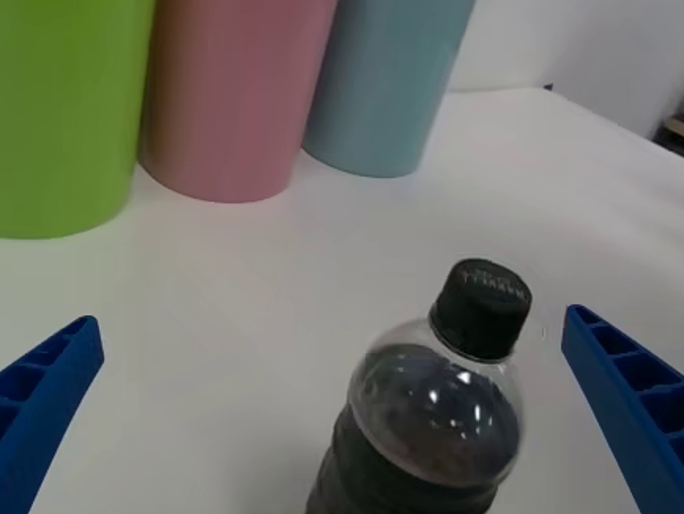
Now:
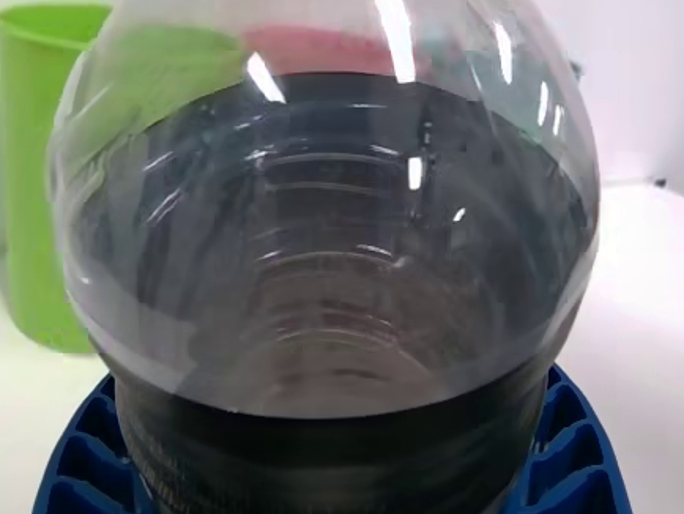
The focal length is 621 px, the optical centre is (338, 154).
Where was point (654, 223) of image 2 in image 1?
[541, 122]
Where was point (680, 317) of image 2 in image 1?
[557, 201]
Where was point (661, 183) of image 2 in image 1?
[548, 87]
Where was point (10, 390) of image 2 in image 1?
out of view
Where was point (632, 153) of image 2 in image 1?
[526, 59]
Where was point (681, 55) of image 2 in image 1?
out of view
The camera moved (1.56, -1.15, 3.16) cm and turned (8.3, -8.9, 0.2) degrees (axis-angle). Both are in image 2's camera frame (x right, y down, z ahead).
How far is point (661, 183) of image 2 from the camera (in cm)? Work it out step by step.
Match in image 1: (548, 87)
Lens distortion: small
Without the rotation = (548, 87) rotated by (-8.3, 8.9, -0.2) degrees = (661, 175)
Parallax in y = 175 - 183 = -8 px, too small to triangulate
Depth ≈ 103.9 cm
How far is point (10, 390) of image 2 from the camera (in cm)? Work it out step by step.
Match in image 1: out of view, so can't triangulate
Depth ≈ 39.7 cm
